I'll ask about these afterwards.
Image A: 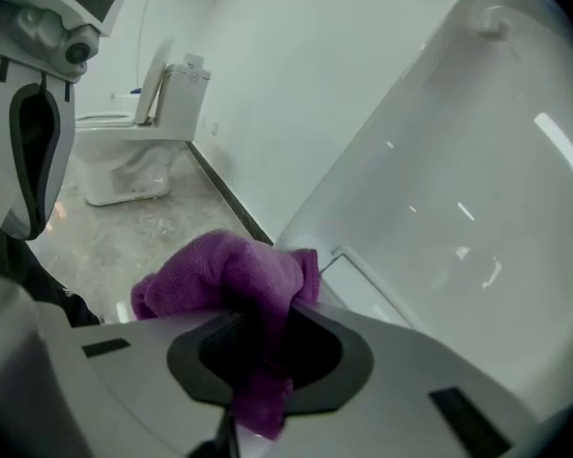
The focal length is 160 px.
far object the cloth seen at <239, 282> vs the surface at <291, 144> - The surface at <291, 144>
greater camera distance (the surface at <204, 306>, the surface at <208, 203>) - The surface at <208, 203>
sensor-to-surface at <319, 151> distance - 52.3 centimetres
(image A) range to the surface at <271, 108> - 61.1 centimetres
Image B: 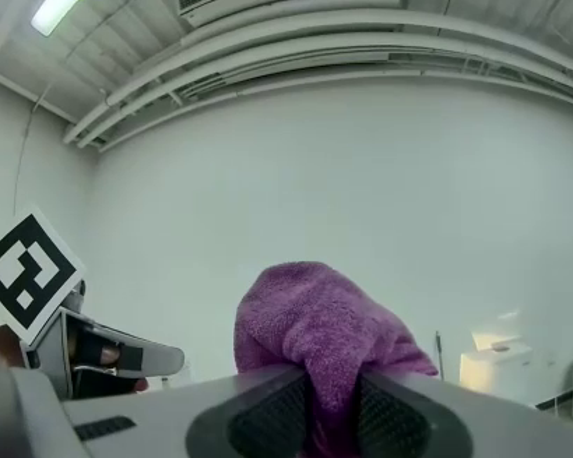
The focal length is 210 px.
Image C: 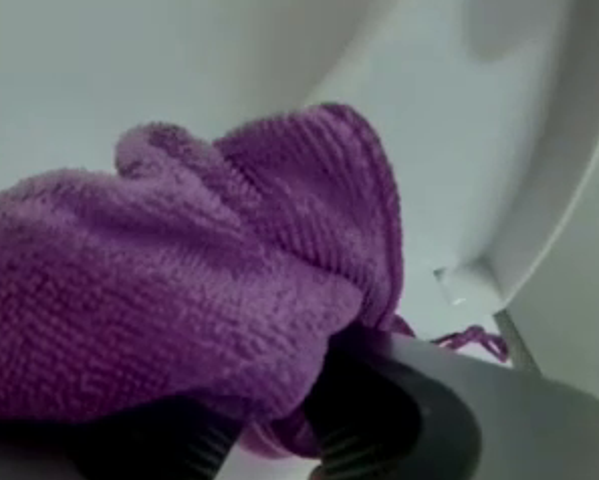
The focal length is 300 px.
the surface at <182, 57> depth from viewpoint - 13.0 centimetres
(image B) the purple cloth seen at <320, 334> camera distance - 9.1 centimetres
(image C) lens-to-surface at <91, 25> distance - 10.6 centimetres
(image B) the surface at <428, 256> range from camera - 105.4 centimetres
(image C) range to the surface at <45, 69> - 11.2 centimetres
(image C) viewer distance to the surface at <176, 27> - 11.9 centimetres
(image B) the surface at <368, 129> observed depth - 134.1 centimetres
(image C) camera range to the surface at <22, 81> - 11.1 centimetres
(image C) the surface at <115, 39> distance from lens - 11.4 centimetres
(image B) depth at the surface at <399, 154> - 124.1 centimetres
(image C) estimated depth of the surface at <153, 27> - 11.6 centimetres
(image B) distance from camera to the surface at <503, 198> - 95.7 centimetres
